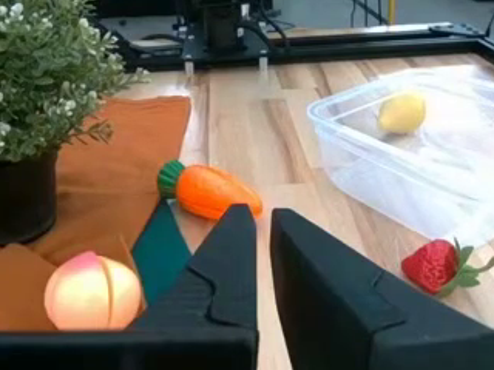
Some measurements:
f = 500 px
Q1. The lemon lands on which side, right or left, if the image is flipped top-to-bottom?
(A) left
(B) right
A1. (B)

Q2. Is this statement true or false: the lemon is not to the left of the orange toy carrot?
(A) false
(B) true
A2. (B)

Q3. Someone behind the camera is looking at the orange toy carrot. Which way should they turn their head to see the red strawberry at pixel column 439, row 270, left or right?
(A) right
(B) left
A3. (A)

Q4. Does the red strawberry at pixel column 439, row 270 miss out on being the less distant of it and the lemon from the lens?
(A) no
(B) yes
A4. (A)

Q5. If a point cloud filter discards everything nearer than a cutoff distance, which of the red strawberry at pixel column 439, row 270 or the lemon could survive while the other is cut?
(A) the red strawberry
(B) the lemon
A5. (B)

